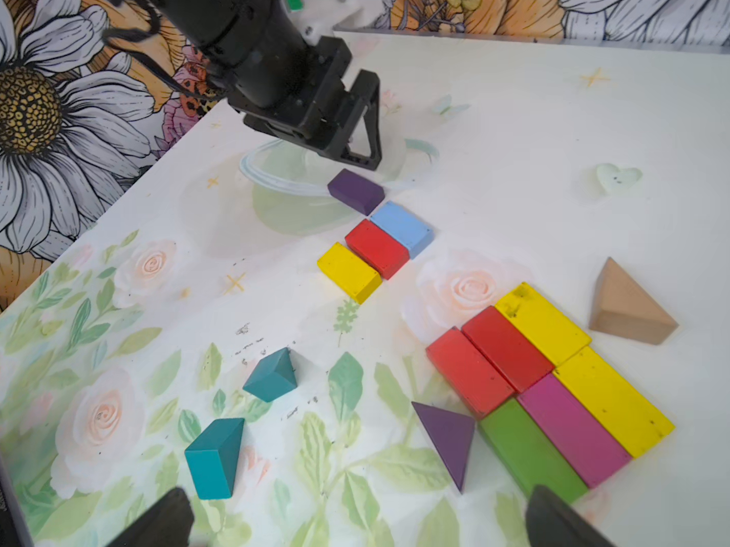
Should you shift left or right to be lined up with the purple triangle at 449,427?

right

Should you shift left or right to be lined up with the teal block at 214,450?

left

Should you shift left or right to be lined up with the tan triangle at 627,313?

right

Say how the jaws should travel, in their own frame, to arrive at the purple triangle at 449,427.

5.7 cm to the right, then 7.3 cm down, then 10.0 cm forward

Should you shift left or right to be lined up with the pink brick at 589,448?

right

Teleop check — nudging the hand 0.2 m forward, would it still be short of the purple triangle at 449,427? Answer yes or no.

no

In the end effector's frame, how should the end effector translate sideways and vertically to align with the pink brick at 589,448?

13.6 cm to the right, then 7.4 cm down

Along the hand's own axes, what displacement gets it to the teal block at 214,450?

10.9 cm to the left, then 11.8 cm down, then 12.2 cm forward

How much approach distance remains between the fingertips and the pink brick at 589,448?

8.5 cm

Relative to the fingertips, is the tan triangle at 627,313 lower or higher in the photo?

higher

